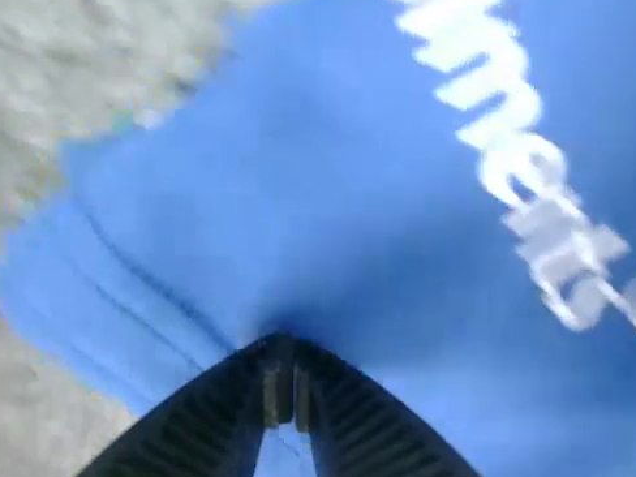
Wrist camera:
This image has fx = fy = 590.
Between the spot at 498,47 and the blue shirt at pixel 361,202, the distance is 43 millimetres.
Between the spot at 297,87 and the spot at 150,267, the distance is 59 millimetres.
Between the spot at 415,476 and the spot at 386,366, the distance is 61 millimetres.
Between the spot at 123,202 and the spot at 497,360, the distance is 98 millimetres.
The scene depth at the spot at 415,476 is 88 millimetres.
Comparing how far the spot at 386,366 and the spot at 297,87 are from the camera, the nearer is the spot at 297,87.
As for the spot at 498,47 and the spot at 150,267, the farther away is the spot at 150,267.
Relative to the camera, the blue shirt at pixel 361,202 sits at a depth of 136 millimetres.
